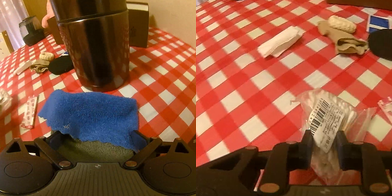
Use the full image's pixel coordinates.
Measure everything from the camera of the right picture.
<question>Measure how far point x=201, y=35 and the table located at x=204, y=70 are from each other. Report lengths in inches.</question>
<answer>~4.7 in.</answer>
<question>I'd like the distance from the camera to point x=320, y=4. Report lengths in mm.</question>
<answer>~374 mm.</answer>
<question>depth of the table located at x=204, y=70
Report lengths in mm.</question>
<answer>~295 mm.</answer>
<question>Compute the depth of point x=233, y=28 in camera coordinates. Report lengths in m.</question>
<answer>~0.358 m.</answer>
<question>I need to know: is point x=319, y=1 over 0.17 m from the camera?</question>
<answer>Yes.</answer>
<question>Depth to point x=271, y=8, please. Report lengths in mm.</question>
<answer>~392 mm.</answer>
